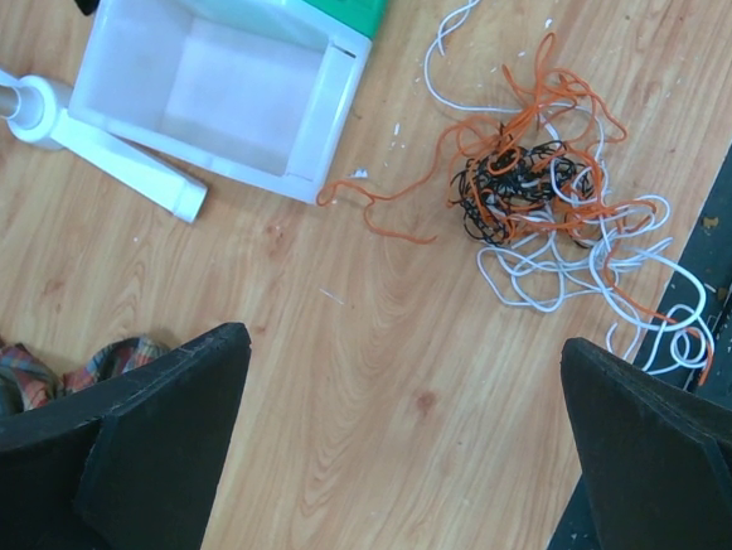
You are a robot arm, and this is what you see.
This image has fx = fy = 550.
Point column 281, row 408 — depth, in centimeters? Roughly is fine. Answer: 43
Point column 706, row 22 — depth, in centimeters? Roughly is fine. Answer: 33
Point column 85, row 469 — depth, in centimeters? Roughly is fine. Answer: 8
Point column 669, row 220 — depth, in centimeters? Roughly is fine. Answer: 33
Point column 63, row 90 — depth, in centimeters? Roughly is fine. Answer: 48
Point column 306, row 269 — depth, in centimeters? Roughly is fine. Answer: 42
